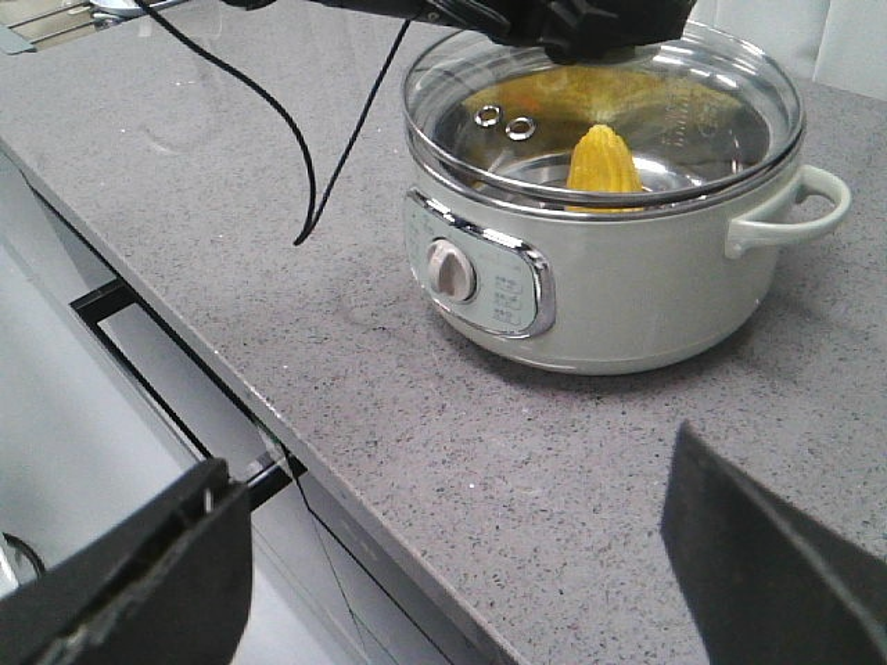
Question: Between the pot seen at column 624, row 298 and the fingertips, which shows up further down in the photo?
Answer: In the photo, the fingertips appear further down.

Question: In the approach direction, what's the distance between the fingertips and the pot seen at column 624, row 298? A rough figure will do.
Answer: About 25 centimetres.

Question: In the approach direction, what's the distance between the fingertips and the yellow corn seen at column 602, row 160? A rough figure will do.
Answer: About 37 centimetres.

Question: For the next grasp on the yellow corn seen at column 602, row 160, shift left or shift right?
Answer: Right for the yellow corn seen at column 602, row 160.

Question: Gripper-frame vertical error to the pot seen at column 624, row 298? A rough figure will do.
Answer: You'd move 5 centimetres down.

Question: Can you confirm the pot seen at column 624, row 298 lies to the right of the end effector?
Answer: yes

